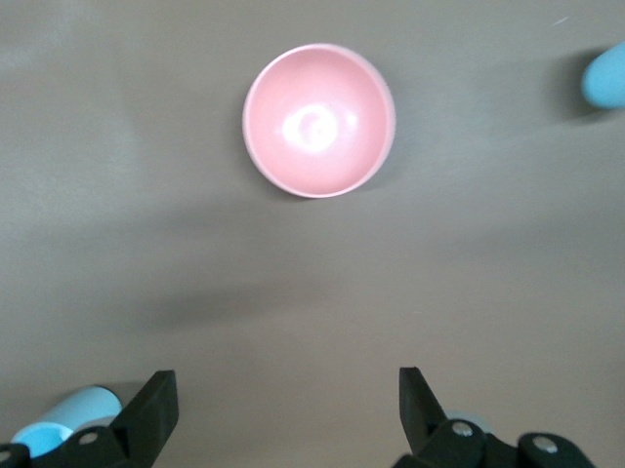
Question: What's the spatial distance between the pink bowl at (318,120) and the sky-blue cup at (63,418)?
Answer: 38.8 cm

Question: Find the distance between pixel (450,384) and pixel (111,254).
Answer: 41.4 cm

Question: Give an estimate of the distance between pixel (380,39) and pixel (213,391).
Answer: 42.9 cm

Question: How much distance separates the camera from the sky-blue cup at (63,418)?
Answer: 36.7 cm

